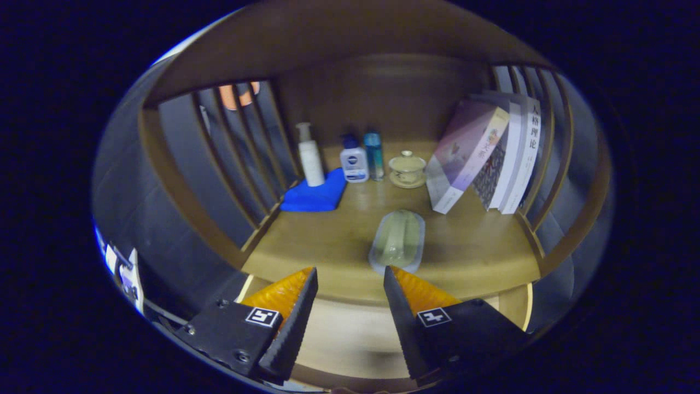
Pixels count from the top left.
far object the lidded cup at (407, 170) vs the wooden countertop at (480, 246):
The lidded cup
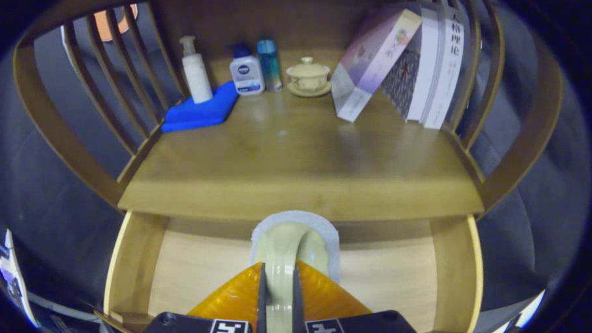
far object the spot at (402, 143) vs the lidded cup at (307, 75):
The lidded cup at (307, 75)
